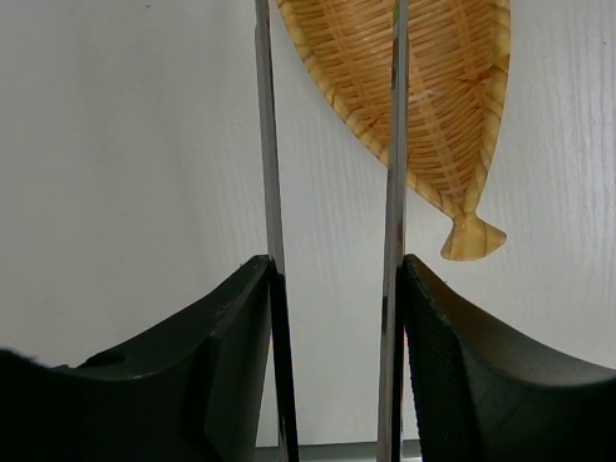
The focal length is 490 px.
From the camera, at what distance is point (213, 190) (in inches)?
12.05

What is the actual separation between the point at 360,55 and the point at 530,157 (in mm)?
111

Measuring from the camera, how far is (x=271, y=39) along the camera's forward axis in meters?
0.27

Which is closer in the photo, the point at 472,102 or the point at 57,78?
the point at 472,102

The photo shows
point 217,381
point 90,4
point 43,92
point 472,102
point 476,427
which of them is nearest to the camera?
point 476,427

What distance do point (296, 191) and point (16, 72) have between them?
0.19 metres

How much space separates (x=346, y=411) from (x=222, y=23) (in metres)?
0.26

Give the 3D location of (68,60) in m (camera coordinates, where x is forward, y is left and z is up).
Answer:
(0.296, 0.145, 0.103)

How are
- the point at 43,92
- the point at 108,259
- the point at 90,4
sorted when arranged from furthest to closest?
1. the point at 108,259
2. the point at 43,92
3. the point at 90,4

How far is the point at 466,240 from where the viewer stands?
22.9cm

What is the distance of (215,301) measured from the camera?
0.355 feet

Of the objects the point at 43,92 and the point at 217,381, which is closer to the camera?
the point at 217,381

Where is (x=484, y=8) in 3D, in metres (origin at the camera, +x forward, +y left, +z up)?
(0.226, -0.085, 0.107)

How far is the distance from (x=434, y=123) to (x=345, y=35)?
66 mm

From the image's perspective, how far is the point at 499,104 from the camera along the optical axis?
0.751ft

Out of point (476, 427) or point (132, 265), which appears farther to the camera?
point (132, 265)

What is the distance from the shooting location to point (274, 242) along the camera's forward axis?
31.0 cm

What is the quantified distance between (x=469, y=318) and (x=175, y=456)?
2.26 inches

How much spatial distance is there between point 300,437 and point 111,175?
0.22m

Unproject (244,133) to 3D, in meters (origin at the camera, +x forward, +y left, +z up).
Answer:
(0.292, 0.038, 0.058)

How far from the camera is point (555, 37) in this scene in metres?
0.25

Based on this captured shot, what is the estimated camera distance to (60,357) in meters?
0.37

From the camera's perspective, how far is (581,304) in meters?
0.29
